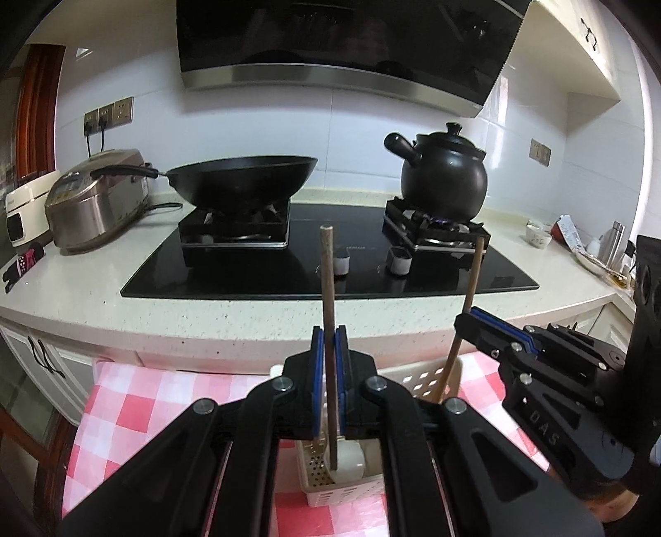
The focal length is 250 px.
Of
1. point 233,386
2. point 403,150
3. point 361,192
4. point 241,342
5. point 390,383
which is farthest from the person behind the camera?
point 361,192

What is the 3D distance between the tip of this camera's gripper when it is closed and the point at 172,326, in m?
0.239

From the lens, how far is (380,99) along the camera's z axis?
658 mm

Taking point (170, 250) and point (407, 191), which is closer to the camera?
point (170, 250)

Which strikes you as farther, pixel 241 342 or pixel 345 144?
pixel 345 144

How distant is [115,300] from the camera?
0.942 feet

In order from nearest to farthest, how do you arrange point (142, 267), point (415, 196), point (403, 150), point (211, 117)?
1. point (142, 267)
2. point (403, 150)
3. point (415, 196)
4. point (211, 117)

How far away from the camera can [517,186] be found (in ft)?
2.819

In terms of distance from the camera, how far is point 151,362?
303mm

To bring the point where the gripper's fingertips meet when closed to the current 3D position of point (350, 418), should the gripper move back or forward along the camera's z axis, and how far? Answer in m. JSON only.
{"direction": "back", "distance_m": 0.063}

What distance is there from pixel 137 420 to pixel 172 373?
0.099 meters

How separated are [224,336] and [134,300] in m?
0.172

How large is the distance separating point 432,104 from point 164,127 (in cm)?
85.6

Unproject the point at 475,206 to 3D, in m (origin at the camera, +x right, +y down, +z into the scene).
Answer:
(0.324, -0.146, 0.488)

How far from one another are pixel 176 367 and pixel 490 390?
487mm

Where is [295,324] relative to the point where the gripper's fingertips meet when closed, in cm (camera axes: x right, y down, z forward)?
(-4.1, 2.8, 17.0)

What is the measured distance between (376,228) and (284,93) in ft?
1.616

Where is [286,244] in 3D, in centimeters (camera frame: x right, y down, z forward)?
(-8.0, -5.1, 46.7)

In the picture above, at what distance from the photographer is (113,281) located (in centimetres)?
32.6

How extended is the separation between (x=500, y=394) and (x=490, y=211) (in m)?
0.836

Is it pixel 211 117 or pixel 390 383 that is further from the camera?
pixel 211 117

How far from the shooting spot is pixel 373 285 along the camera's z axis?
14.94 inches

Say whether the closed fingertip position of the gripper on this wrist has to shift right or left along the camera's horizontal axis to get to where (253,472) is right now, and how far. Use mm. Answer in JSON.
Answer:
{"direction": "left", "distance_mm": 17}

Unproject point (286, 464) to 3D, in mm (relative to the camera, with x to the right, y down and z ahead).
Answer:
(-49, 216, 224)

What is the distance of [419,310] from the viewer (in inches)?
13.51

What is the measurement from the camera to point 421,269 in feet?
1.437

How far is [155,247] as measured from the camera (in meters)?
0.442
